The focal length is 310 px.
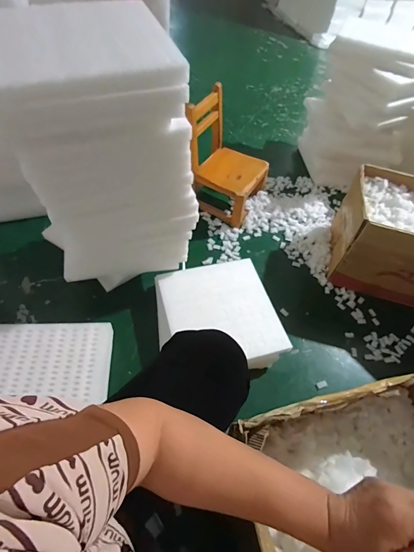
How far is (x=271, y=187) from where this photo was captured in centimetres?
144.8

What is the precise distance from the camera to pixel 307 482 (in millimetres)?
335

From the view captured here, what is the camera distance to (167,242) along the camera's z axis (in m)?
0.935

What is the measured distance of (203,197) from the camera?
1356 millimetres

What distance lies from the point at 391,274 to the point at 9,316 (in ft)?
4.281

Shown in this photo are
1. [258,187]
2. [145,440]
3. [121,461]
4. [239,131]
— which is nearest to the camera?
[121,461]

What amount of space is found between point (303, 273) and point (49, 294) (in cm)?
90.7

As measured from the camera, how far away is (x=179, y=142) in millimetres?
677

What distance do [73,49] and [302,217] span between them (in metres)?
1.011

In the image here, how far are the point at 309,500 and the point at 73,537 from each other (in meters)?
0.249

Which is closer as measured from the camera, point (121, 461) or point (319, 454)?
point (121, 461)

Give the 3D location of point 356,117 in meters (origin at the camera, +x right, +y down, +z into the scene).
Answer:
(0.577, -0.613, 1.200)

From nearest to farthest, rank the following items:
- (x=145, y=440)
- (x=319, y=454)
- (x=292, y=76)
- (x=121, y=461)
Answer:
(x=121, y=461) < (x=145, y=440) < (x=319, y=454) < (x=292, y=76)

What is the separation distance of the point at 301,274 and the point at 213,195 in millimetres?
514

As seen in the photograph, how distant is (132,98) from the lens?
1.824ft

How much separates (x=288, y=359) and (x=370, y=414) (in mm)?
267

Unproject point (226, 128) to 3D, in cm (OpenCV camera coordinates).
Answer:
(11.1, -82.7, 173.5)

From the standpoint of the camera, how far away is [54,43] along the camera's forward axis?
0.583 m

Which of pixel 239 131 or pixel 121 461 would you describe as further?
pixel 239 131

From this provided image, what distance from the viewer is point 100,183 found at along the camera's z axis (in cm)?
69.9

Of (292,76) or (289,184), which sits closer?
(289,184)

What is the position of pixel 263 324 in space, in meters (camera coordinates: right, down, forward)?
(0.168, 0.145, 0.925)

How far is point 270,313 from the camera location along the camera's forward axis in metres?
0.951
